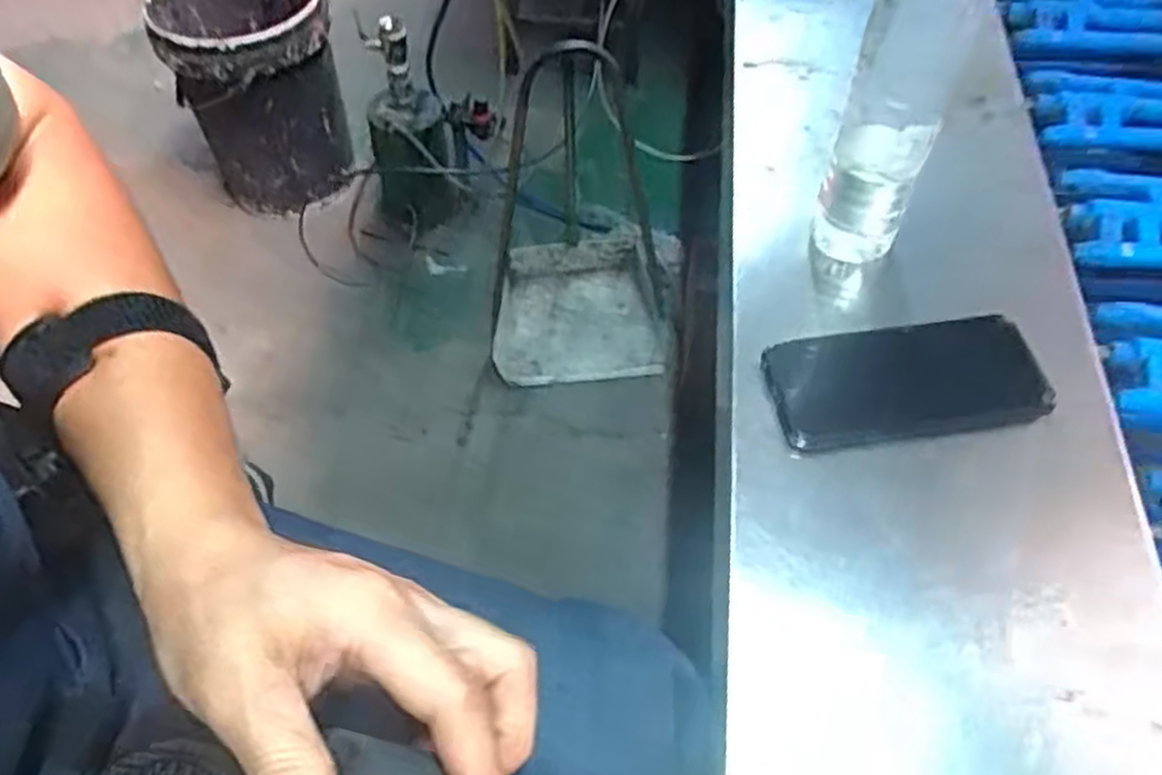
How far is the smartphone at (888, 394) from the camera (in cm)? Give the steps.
Opposite edges: (770, 401), (1039, 365)
Real size parallel to the image plane ~ 17.2 cm
Size in pixels = sqrt((1039 - 770)**2 + (401 - 365)**2) = 271 px
Focal length ~ 800 px
Depth = focal length * real size / size in pixels = 800 * 17.2 / 271 = 50.8 cm
